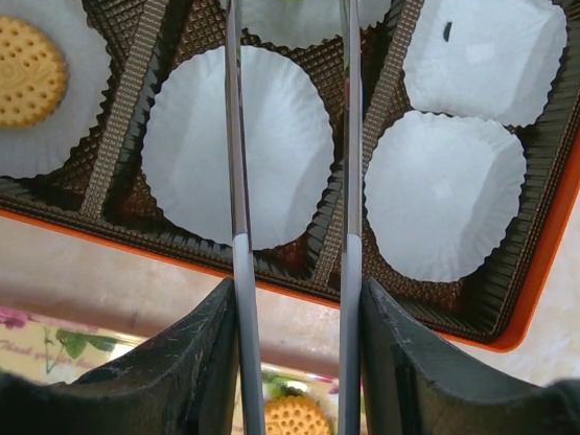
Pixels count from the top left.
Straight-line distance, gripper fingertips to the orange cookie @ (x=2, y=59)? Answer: Around 17.5 cm to the orange cookie @ (x=2, y=59).
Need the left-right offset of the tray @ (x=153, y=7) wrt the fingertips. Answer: 6.2 cm left or so.
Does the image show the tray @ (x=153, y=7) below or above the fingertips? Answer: The tray @ (x=153, y=7) appears above the fingertips in the image.
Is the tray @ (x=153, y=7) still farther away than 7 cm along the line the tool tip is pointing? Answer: Yep.
